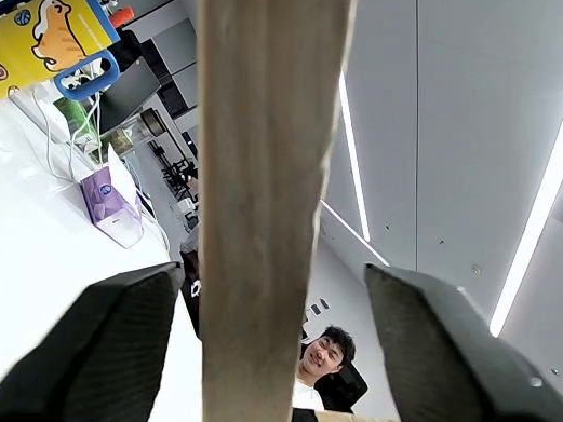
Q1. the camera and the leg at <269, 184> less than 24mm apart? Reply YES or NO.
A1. NO

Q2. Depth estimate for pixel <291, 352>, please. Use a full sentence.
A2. Measured from the camera, pixel <291, 352> is 7.5cm away.

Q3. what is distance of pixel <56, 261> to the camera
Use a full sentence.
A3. The range from the camera to pixel <56, 261> is 37.4cm.

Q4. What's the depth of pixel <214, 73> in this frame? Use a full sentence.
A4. The camera is separated from pixel <214, 73> by 5.3cm.

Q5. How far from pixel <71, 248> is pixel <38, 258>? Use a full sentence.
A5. The distance from pixel <38, 258> to pixel <71, 248> is 8.4cm.

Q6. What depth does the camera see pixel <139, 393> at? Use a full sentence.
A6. The range from the camera to pixel <139, 393> is 6.9cm.

